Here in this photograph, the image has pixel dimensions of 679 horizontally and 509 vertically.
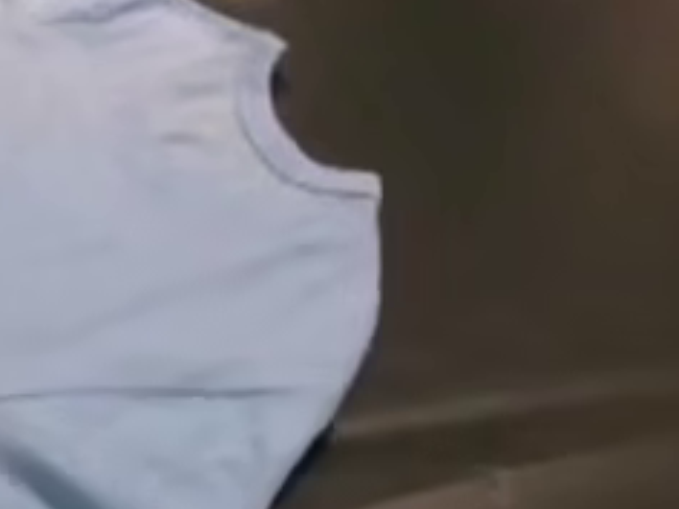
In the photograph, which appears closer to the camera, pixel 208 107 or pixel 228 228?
pixel 228 228

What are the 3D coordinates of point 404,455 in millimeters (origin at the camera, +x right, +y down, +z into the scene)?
(19, 61, 295)

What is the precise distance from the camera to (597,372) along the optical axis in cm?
33.7

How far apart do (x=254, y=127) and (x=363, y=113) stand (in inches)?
2.27

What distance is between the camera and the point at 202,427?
0.289 m

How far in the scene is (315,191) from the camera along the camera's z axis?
1.374ft

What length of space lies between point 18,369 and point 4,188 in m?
0.126

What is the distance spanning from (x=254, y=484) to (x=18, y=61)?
13.10 inches

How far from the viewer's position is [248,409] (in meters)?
0.298

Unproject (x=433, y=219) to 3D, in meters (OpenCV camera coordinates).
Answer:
(0.036, -0.013, 0.409)

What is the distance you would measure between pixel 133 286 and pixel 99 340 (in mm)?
37

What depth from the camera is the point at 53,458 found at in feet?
0.884

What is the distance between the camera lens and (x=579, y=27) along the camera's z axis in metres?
0.587

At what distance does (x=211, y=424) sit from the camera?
0.951 feet

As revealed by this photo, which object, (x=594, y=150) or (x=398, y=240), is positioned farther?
(x=594, y=150)

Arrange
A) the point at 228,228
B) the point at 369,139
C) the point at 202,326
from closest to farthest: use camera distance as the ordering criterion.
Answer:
1. the point at 202,326
2. the point at 228,228
3. the point at 369,139

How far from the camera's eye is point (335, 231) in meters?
0.393

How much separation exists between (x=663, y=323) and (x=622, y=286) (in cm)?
2.3

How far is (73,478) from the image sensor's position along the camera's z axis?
0.865 ft

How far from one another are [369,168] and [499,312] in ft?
0.359

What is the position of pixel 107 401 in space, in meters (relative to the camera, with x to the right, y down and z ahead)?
(-0.073, 0.046, 0.293)

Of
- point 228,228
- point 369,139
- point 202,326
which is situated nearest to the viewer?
point 202,326

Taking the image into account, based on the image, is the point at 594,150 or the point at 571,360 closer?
the point at 571,360
